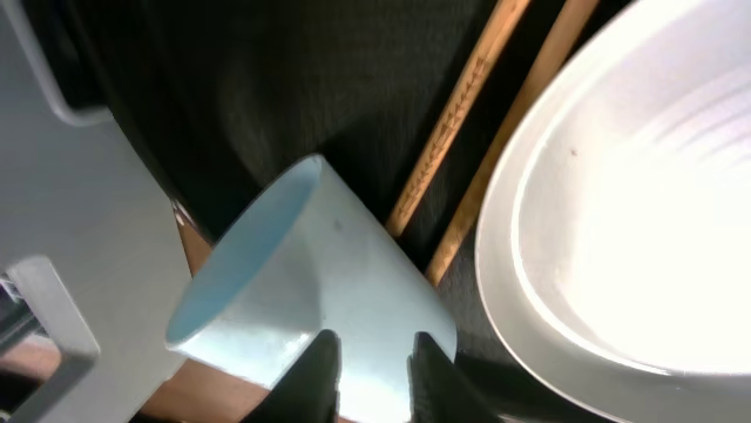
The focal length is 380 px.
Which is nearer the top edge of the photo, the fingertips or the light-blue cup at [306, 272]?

the light-blue cup at [306, 272]

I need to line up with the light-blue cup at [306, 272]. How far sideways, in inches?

0.7 inches left

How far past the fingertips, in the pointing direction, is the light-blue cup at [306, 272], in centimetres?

1.0 centimetres

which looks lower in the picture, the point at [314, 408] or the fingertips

the point at [314, 408]

